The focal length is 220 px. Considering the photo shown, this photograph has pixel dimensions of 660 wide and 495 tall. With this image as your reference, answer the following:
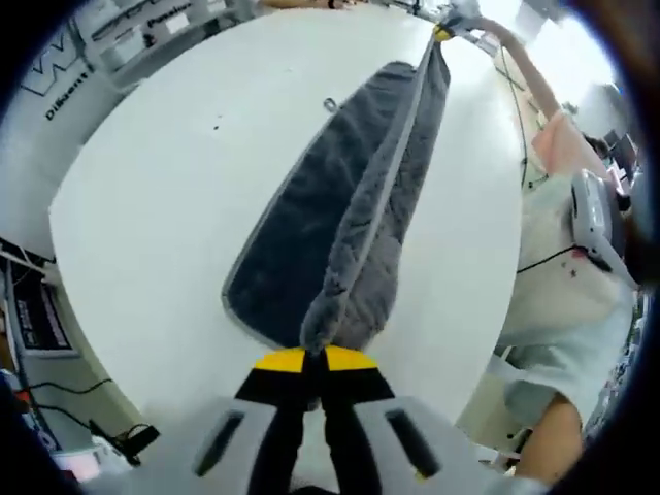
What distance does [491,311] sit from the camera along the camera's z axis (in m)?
0.243

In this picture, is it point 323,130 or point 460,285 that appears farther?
point 323,130

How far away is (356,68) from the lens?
38.6cm

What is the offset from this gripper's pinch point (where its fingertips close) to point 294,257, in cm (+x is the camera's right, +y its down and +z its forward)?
(-3.0, -3.9, 11.8)

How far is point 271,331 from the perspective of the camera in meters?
0.219

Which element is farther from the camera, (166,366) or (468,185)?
(468,185)

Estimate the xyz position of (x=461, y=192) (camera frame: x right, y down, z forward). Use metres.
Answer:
(0.227, -0.090, 0.296)

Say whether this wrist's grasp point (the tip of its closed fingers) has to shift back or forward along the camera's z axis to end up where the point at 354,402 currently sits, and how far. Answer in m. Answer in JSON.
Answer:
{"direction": "back", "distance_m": 0.063}

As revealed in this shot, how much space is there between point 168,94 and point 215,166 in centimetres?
38.6

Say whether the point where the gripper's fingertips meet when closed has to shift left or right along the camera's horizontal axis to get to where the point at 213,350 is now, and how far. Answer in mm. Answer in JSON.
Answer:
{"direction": "left", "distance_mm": 128}

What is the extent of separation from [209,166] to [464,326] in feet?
1.438

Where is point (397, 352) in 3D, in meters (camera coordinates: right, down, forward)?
(0.089, 0.125, 0.227)

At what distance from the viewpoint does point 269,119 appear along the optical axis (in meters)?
0.316

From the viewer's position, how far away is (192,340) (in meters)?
0.216

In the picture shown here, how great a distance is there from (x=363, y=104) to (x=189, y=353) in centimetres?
44.0

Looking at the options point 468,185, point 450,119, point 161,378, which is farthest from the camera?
point 450,119

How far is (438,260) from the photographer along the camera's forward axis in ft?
0.858

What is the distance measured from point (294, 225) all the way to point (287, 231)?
0.036 feet

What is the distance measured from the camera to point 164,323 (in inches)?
8.57

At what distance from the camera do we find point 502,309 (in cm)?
24.4

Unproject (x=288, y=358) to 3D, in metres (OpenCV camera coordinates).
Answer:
(-0.017, 0.054, 0.096)

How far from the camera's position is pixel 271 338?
218 millimetres

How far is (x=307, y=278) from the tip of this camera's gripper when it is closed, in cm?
11.4

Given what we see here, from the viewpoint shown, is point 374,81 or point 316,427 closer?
point 316,427

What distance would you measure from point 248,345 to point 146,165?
0.369 metres

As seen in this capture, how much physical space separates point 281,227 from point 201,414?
0.898 feet

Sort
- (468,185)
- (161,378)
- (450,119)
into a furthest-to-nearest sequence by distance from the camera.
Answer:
(450,119) → (468,185) → (161,378)
